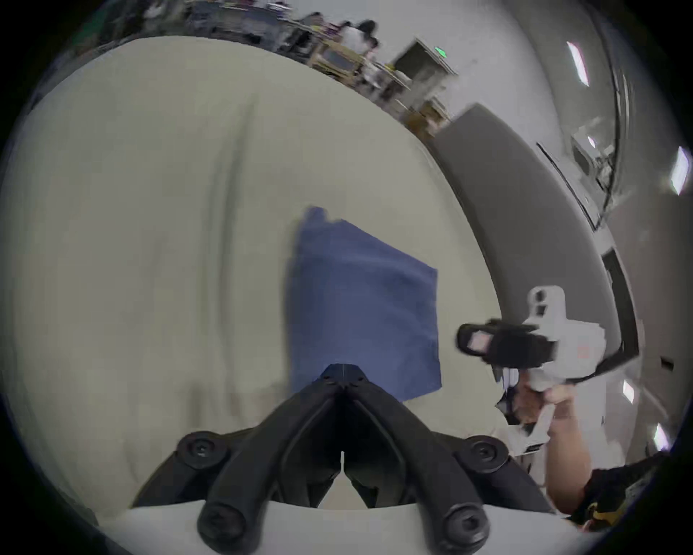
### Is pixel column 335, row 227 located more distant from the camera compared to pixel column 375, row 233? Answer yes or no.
no

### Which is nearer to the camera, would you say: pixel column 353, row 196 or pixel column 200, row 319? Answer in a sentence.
I'd say pixel column 200, row 319.

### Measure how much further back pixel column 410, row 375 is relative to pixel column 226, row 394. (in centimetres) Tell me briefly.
Estimated 12.0 cm.

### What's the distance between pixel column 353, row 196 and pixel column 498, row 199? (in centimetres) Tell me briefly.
Roughly 83.3 cm.

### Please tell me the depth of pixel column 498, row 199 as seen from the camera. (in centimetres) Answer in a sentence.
The depth is 73.2 cm.

